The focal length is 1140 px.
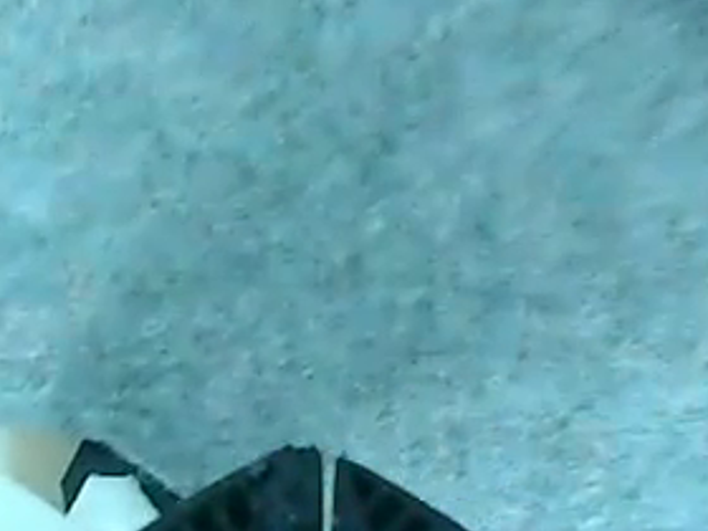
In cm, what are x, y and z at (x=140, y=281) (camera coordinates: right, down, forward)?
(-3.9, 0.3, 21.2)

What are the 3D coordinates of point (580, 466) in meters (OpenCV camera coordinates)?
(0.044, 0.040, 0.221)

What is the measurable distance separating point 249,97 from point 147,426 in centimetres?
7.1

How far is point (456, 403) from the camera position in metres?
0.218

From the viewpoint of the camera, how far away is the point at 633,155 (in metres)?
0.194

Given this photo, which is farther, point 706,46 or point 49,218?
point 49,218

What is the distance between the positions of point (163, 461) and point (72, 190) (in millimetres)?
58

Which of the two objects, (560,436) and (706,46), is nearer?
(706,46)

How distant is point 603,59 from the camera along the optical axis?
7.38 inches

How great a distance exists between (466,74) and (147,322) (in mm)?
76

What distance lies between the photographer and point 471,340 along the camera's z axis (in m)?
0.212

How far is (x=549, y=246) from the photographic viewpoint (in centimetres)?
20.2

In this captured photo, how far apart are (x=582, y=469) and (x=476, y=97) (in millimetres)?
78

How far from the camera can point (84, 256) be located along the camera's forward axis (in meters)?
0.211

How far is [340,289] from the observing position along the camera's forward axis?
210 mm

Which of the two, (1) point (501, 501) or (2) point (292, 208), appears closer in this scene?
(2) point (292, 208)

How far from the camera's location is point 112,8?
7.52 inches

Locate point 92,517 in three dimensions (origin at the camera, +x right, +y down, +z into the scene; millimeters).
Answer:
(-52, 50, 227)

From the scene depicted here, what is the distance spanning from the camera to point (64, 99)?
0.199 m

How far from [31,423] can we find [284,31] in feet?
0.309
